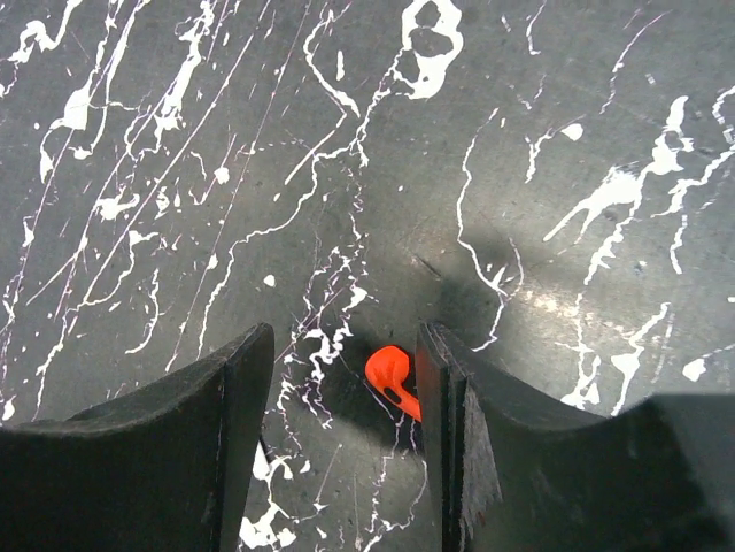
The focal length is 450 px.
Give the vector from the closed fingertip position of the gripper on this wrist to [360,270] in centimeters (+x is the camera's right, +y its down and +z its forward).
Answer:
(0.5, -2.0, 2.5)

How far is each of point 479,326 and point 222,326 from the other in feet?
0.340

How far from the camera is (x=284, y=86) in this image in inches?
7.13

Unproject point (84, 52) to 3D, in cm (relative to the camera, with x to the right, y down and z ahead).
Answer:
(-12.8, -10.3, 20.2)

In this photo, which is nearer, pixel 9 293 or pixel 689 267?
pixel 689 267

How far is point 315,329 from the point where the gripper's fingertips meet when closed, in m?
0.032

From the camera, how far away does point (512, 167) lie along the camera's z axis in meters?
0.162

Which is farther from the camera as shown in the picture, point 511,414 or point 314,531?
point 314,531

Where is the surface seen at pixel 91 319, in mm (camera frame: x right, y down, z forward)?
(-124, 17, 201)

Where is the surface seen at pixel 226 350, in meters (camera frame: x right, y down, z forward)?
(-0.036, 0.018, 0.115)

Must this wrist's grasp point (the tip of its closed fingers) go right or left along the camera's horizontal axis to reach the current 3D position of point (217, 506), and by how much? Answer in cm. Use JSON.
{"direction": "left", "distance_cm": 2.1}

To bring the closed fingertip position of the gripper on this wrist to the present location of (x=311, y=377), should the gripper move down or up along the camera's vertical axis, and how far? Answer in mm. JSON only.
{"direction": "down", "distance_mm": 22}

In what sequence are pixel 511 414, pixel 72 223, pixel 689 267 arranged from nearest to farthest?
pixel 511 414, pixel 689 267, pixel 72 223

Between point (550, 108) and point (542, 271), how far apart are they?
0.058m

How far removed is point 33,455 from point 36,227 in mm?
210

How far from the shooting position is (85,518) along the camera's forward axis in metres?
0.051

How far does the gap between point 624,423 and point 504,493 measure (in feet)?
0.093

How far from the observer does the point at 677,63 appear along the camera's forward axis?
15.1cm

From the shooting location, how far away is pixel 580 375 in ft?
0.517

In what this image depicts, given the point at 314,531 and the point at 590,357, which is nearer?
the point at 590,357

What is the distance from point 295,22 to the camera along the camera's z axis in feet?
0.592

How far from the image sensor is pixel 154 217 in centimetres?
19.4

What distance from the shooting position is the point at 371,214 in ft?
0.569

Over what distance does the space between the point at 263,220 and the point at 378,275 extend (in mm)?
52

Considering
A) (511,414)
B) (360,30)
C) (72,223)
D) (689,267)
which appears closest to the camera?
(511,414)

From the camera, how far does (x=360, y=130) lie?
0.175m

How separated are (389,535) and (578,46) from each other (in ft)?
0.630
